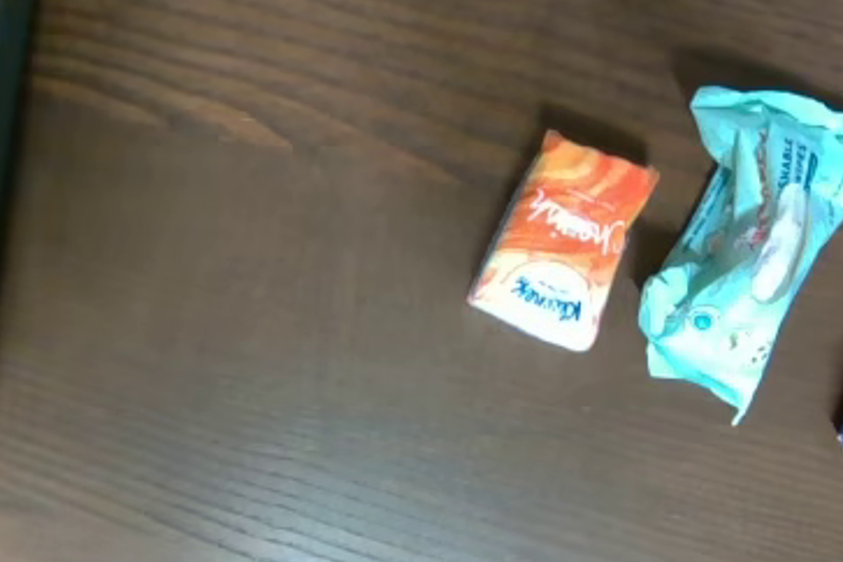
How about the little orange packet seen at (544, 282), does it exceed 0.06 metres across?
No.

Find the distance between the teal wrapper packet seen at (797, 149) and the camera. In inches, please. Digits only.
10.7

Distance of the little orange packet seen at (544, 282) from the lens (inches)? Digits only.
11.3

